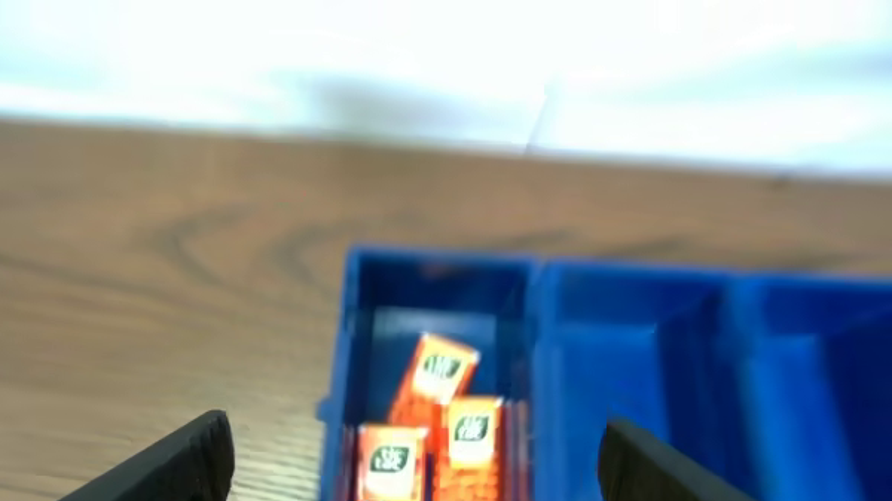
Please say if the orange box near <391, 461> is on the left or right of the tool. left
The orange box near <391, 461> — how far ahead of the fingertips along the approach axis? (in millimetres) 106
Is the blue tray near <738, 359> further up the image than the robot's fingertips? Yep
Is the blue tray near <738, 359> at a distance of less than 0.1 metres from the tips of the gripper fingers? Nope
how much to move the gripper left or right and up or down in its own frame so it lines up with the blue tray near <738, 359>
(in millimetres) right 151 / down 66
